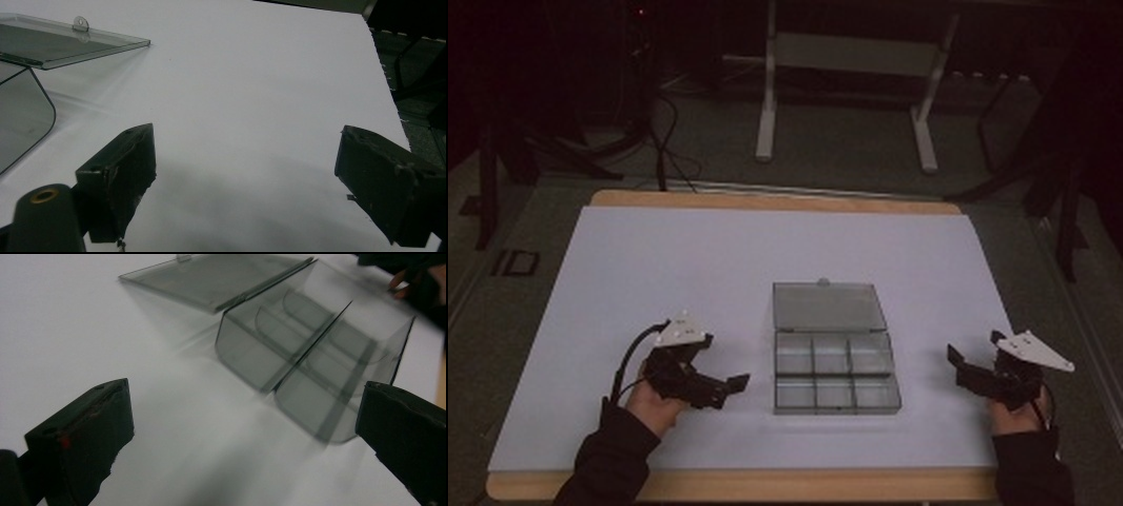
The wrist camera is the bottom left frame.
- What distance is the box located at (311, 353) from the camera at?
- Close to 229 mm.
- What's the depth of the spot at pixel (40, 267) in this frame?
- 212 mm from the camera.
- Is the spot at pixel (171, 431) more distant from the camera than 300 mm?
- no
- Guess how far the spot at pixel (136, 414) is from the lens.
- 151 mm or so.
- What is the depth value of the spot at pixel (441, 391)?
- Somewhere near 247 mm.
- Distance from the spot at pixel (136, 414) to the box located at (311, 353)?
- 173 mm
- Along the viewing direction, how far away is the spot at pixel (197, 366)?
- Roughly 186 mm.
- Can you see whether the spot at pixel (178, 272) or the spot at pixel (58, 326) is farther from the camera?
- The spot at pixel (178, 272).
